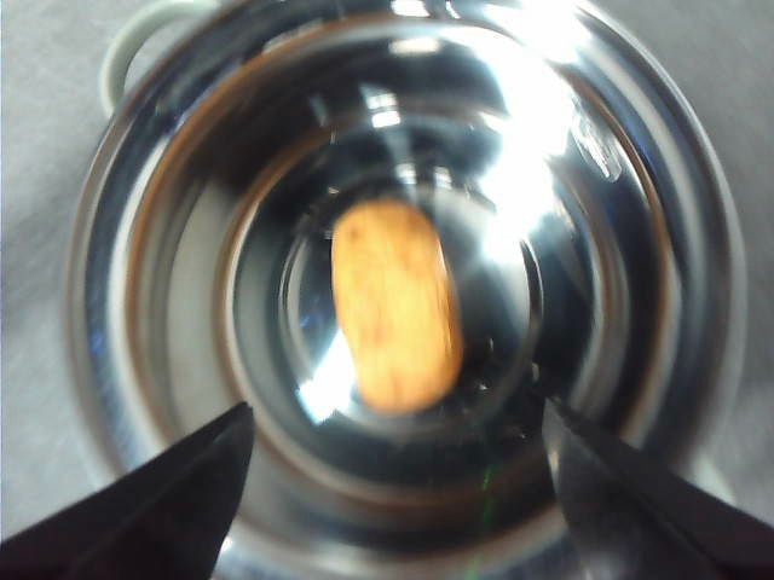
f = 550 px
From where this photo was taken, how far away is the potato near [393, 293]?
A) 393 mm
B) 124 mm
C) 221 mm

C

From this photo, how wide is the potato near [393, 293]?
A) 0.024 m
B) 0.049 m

B

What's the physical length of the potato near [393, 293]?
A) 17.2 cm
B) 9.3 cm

B

